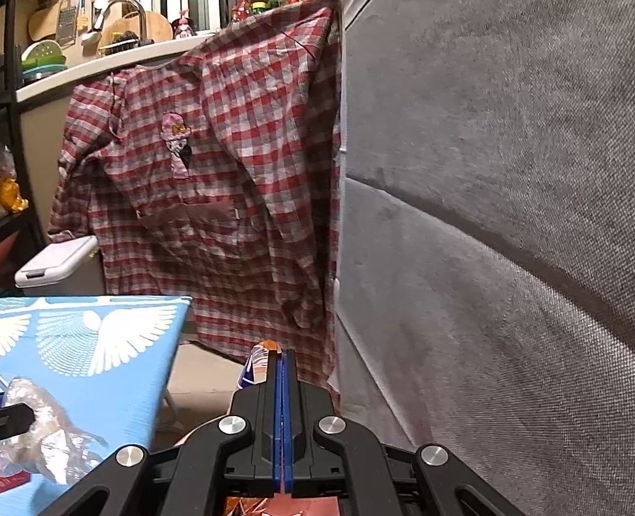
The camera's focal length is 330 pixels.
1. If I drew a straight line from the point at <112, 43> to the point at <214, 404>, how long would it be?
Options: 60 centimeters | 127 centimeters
127 centimeters
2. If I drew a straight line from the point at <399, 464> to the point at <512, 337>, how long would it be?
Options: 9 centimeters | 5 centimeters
9 centimeters
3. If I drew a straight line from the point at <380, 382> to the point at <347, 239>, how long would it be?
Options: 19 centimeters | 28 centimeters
19 centimeters
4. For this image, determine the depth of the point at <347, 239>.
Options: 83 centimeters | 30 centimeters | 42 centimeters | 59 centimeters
42 centimeters
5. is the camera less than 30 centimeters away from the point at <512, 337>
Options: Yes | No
Yes
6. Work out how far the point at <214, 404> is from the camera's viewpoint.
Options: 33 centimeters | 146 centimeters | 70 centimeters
70 centimeters
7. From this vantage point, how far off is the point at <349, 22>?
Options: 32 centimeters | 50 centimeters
32 centimeters
